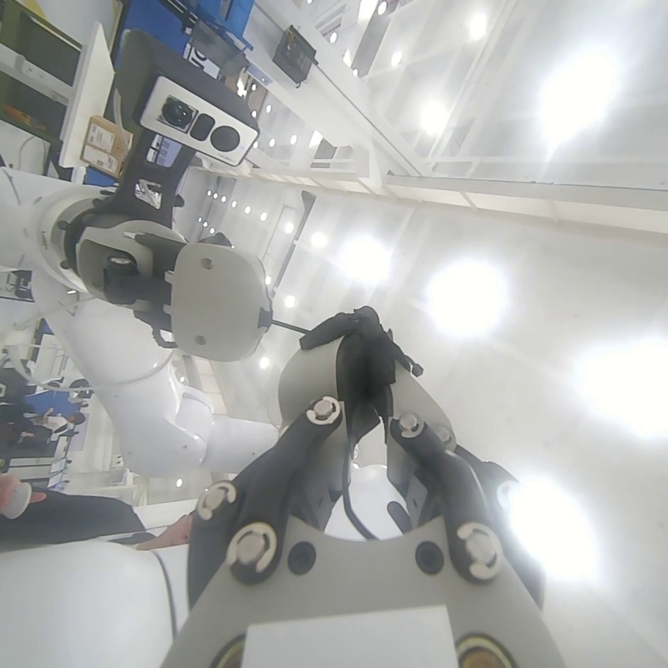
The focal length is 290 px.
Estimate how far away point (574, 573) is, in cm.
416.3
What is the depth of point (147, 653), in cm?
19.3
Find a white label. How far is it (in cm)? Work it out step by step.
Location: (399, 654)
Endpoints: (244, 652), (455, 652)
Span in pixels = 455 - 244 = 211 px
Real span ≈ 3.2 cm
Depth = focal length * real span / span in pixels = 290 * 3.2 / 211 = 4.4 cm
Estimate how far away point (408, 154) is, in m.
5.464
